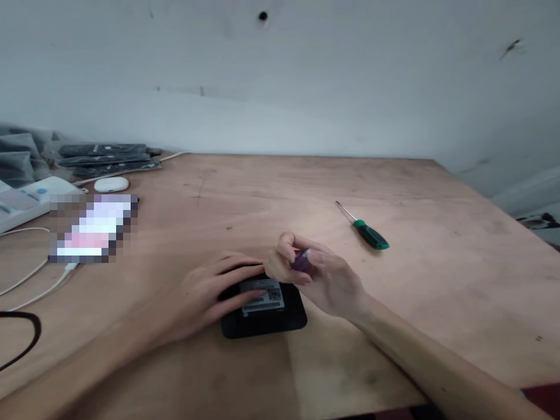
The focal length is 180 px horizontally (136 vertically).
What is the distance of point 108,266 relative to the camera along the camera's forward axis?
0.820ft

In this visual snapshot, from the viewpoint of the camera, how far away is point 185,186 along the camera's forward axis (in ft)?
1.28

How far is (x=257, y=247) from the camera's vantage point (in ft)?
1.04

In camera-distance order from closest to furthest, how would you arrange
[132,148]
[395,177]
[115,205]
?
[115,205], [132,148], [395,177]

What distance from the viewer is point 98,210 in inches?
11.35

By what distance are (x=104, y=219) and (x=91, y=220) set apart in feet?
0.06

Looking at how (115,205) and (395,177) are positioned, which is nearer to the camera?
(115,205)

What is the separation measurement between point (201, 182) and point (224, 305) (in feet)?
1.07

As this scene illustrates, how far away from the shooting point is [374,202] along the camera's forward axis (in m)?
0.46

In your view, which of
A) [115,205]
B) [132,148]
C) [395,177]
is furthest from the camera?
[395,177]

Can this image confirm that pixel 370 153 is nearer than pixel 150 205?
No

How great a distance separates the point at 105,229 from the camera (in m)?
0.30

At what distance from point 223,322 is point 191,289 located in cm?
7.5

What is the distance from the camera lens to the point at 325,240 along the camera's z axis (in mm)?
359

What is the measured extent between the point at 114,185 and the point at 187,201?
158 mm

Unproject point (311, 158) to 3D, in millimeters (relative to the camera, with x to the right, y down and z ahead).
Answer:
(86, -195, 545)

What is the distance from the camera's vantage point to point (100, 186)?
0.33 meters

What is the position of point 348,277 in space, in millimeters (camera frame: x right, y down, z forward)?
(63, 83, 178)

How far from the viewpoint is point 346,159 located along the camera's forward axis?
0.58 m

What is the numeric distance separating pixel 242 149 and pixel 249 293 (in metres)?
0.44

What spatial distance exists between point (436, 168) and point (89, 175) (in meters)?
0.92

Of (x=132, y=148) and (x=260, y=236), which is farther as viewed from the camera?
(x=132, y=148)

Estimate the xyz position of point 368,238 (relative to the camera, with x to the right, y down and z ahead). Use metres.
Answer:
(0.162, 0.070, 0.365)
